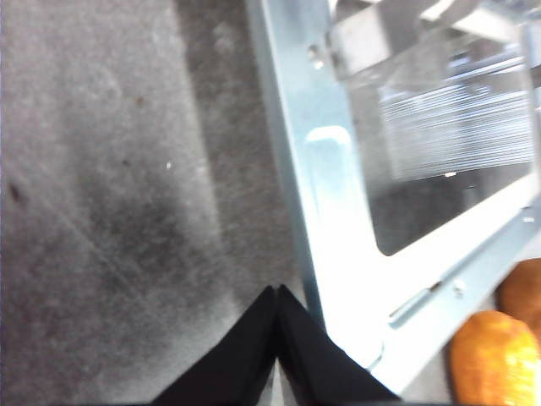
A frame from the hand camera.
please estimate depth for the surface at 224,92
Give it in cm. 14
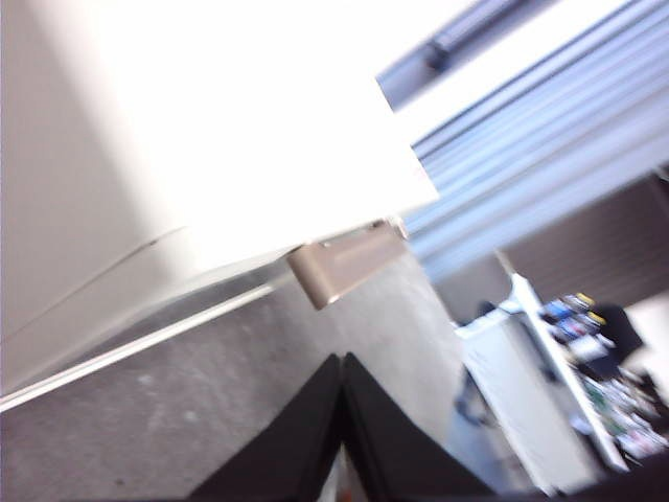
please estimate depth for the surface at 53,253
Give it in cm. 13
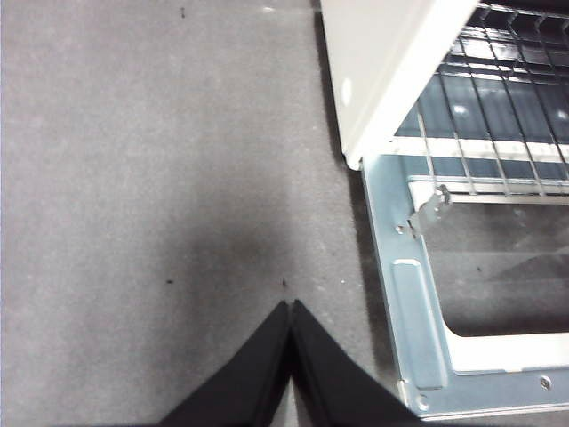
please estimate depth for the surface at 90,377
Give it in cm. 23
